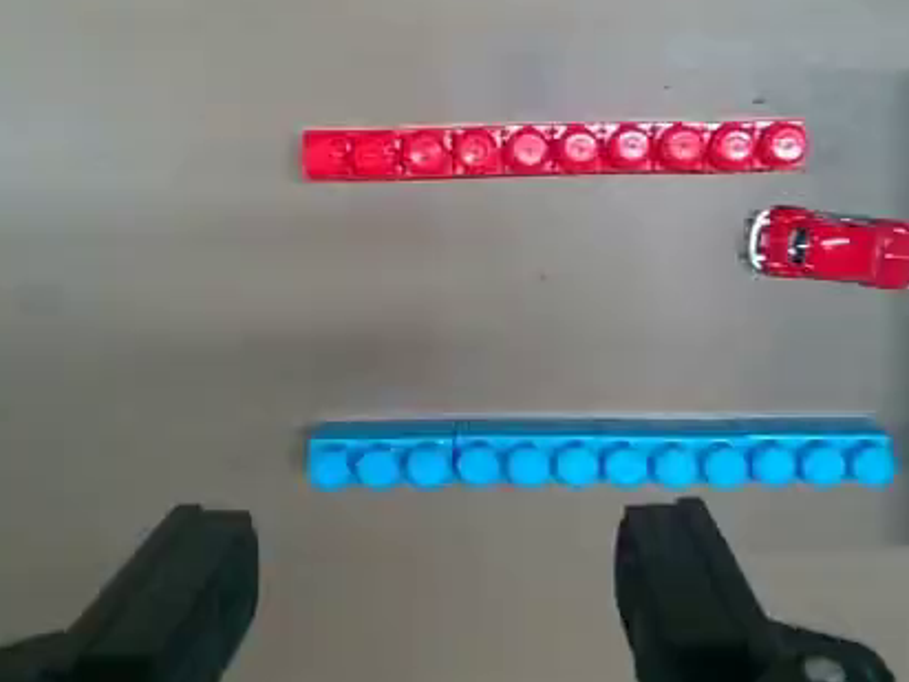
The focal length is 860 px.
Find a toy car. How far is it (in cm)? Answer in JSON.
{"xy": [837, 248], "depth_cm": 54.5}
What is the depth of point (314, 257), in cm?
57.5
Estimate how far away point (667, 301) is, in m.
0.577
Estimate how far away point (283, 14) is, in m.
0.556
